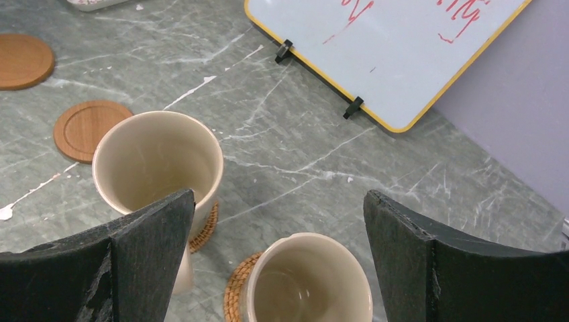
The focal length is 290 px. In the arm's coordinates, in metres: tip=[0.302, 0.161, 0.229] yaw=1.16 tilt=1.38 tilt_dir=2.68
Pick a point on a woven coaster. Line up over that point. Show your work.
Woven coaster: at (198, 241)
Where the gripper would land: (237, 264)
Error right in the image ~ -0.047 m
Error up in the image ~ 0.022 m
Image right, in the arm's axes = (cos(yaw), sin(yaw)) = (cos(1.16), sin(1.16)) = (0.399, 0.917)
Image up, in the arm's axes = (-sin(yaw), cos(yaw)) = (-0.917, 0.399)
Move = error right * image right + error up * image up = -0.047 * (0.399, 0.917) + 0.022 * (-0.917, 0.399) = (-0.039, -0.034) m
Target = tip + move = (0.302, 0.161) + (-0.039, -0.034) = (0.263, 0.127) m
Length of the move = sqrt((-0.039)**2 + (-0.034)**2) = 0.052 m
Already lined up (within 0.02 m)? 0.052 >= 0.02, so no
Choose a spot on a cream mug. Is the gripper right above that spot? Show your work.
Cream mug: at (306, 285)
Where the gripper would land: (237, 264)
Error right in the image ~ 0.074 m
Error up in the image ~ -0.022 m
Image right, in the arm's axes = (cos(yaw), sin(yaw)) = (cos(1.16), sin(1.16)) = (0.399, 0.917)
Image up, in the arm's axes = (-sin(yaw), cos(yaw)) = (-0.917, 0.399)
Move = error right * image right + error up * image up = 0.074 * (0.399, 0.917) + (-0.022) * (-0.917, 0.399) = (0.050, 0.059) m
Target = tip + move = (0.302, 0.161) + (0.050, 0.059) = (0.352, 0.220) m
Length of the move = sqrt(0.050**2 + 0.059**2) = 0.077 m
Lined up (within 0.02 m)? 0.077 >= 0.02, so no
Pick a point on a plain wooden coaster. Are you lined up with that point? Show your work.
Plain wooden coaster: at (26, 54)
Where the gripper would land: (237, 264)
Error right in the image ~ -0.300 m
Error up in the image ~ 0.247 m
Image right, in the arm's axes = (cos(yaw), sin(yaw)) = (cos(1.16), sin(1.16)) = (0.399, 0.917)
Image up, in the arm's axes = (-sin(yaw), cos(yaw)) = (-0.917, 0.399)
Move = error right * image right + error up * image up = -0.300 * (0.399, 0.917) + 0.247 * (-0.917, 0.399) = (-0.346, -0.177) m
Target = tip + move = (0.302, 0.161) + (-0.346, -0.177) = (-0.044, -0.016) m
Length of the move = sqrt((-0.346)**2 + (-0.177)**2) = 0.389 m
Lined up (within 0.02 m)? 0.389 >= 0.02, so no
